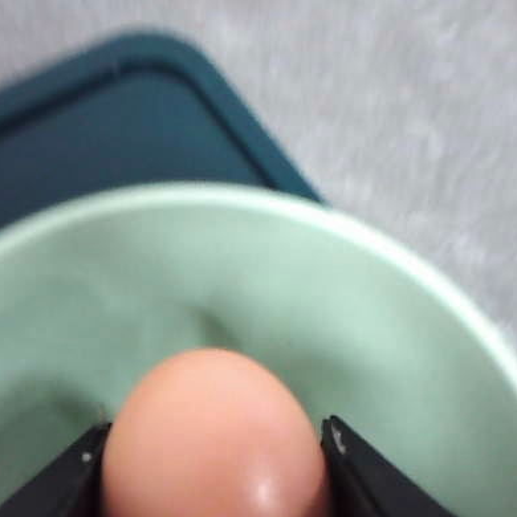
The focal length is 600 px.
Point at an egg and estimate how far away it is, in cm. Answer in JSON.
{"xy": [219, 501], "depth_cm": 9.9}
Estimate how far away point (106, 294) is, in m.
0.139
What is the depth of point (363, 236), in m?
0.124
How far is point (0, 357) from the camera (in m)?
0.130
